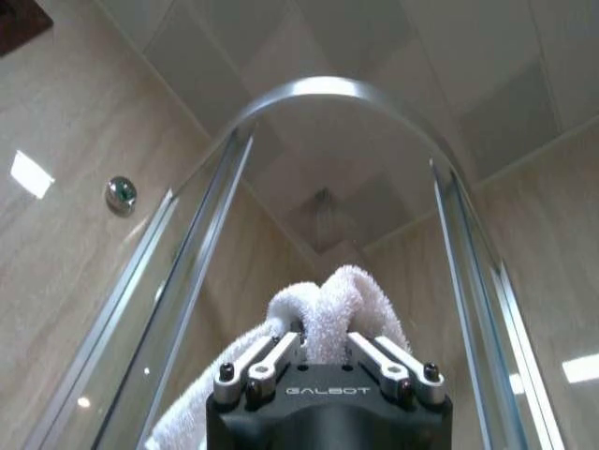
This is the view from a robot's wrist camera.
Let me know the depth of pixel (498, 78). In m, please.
1.096 m.

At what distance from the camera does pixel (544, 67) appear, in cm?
105.8 cm.

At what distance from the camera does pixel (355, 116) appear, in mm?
1176 mm.

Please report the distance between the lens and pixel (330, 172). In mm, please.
1327 mm.

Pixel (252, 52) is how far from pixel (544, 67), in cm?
104.7 cm.

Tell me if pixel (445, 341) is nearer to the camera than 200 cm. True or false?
True.

